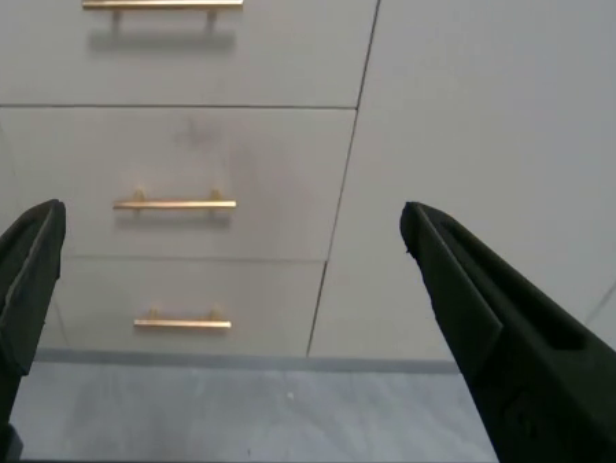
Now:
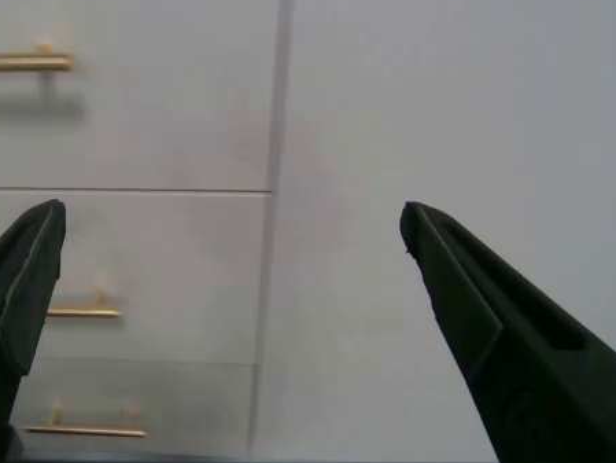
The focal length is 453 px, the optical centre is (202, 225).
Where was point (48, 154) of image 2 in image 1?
[200, 77]
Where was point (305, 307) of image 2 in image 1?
[368, 206]
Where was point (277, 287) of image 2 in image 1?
[349, 188]
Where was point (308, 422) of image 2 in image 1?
[356, 319]
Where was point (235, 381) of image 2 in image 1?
[304, 278]
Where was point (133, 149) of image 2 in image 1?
[263, 72]
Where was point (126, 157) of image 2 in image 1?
[257, 79]
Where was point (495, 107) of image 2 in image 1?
[516, 40]
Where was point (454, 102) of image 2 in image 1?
[488, 36]
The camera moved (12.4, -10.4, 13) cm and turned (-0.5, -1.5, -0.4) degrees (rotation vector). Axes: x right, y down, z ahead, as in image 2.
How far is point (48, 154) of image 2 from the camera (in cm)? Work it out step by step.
Same point in image 1: (200, 77)
Lens distortion: small
Corrected for the turn = (200, 77) rotated by (0.5, 1.5, 0.4) degrees = (213, 73)
Disparity in x = 213 − 48 = 165 px
Pixels from centre = 213 − 202 = 11 px
Depth = (focal length × move right − pixels from centre × move ahead) ÷ disparity = (453 × 12.4 − 11 × 13) ÷ 165 = (5617.2 − 143) ÷ 165 = 5474.2 ÷ 165 = 33.2 cm
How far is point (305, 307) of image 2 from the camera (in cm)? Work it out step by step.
Same point in image 1: (368, 206)
Lens distortion: small
Corrected for the turn = (368, 206) rotated by (0.5, 1.5, 0.4) degrees = (382, 203)
Disparity in y = 203 − 307 = -104 px
Pixels from centre = 203 − 225 = -22 px
Depth = (focal length × move down − pixels from centre × move ahead) ÷ disparity = (453 × (-10.4) − (-22) × 13) ÷ (-104) = (-4711.2 − (-286)) ÷ (-104) = -4425.2 ÷ (-104) = 42.5 cm
